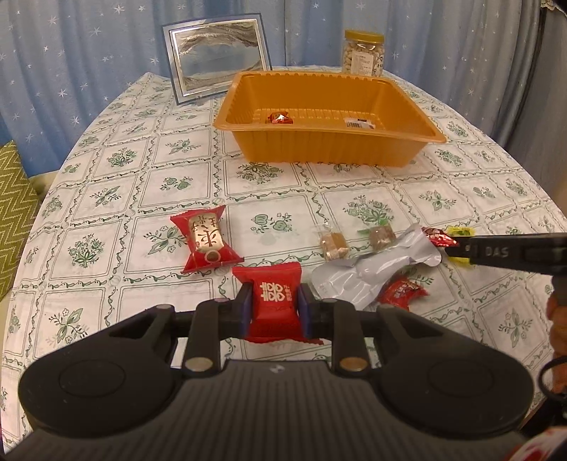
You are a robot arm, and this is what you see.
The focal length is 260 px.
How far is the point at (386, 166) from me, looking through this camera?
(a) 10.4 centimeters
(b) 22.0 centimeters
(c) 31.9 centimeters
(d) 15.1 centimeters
(c) 31.9 centimeters
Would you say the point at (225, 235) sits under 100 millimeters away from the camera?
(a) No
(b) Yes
(a) No
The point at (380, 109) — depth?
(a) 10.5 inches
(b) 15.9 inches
(b) 15.9 inches
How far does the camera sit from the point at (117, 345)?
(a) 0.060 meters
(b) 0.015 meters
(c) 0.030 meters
(a) 0.060 meters
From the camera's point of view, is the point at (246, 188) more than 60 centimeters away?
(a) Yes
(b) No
(b) No
